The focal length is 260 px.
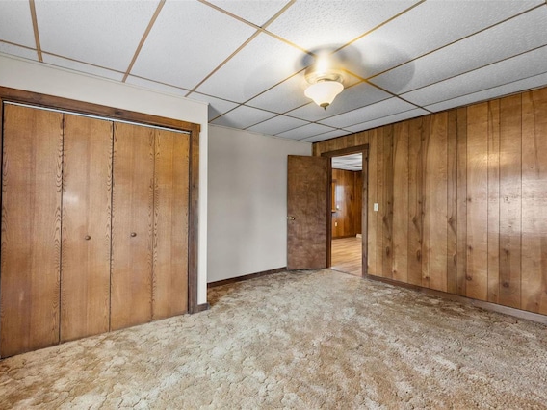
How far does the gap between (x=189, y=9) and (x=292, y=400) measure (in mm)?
2573

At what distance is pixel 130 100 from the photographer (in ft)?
8.82

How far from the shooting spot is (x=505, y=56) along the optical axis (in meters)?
2.18

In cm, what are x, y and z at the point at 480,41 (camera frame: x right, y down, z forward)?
(155, -123, 198)

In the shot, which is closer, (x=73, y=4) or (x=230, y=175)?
(x=73, y=4)

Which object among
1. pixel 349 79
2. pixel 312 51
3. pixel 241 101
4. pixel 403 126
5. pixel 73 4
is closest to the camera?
pixel 73 4

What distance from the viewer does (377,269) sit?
4.28 meters

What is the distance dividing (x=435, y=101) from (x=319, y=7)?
2.29 m

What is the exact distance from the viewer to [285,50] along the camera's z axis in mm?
2065

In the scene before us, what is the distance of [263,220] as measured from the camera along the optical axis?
15.4ft

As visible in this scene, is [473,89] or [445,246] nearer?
[473,89]

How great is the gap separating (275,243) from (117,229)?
2.78 m

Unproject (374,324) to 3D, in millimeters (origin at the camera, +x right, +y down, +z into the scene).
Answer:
(1059, 1265, 2772)

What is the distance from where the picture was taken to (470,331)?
2625mm

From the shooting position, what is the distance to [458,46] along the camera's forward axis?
2040 millimetres

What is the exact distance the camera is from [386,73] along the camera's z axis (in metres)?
2.44

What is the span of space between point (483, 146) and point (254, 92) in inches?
112

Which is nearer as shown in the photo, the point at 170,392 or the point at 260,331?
the point at 170,392

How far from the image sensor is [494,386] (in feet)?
6.05

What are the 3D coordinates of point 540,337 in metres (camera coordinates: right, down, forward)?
(2.54, 1.26, 2.51)

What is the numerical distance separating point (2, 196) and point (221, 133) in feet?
8.85

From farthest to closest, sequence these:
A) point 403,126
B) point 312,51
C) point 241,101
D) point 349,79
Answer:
point 403,126 → point 241,101 → point 349,79 → point 312,51

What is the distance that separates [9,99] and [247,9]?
2.12 m
